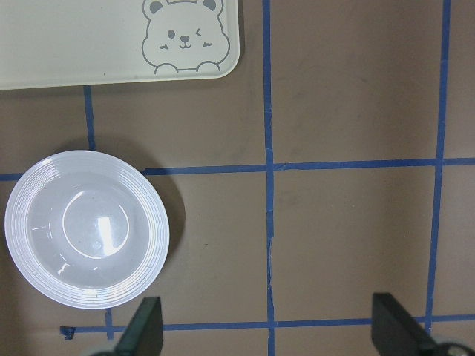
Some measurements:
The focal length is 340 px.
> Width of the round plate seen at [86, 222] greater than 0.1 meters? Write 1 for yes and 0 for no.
1
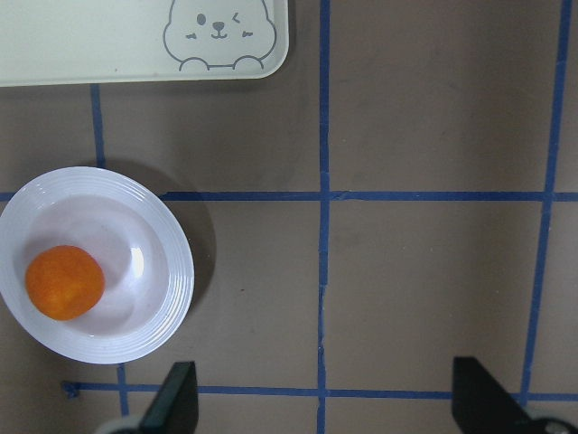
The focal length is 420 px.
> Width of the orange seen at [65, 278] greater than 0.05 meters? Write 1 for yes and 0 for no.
1
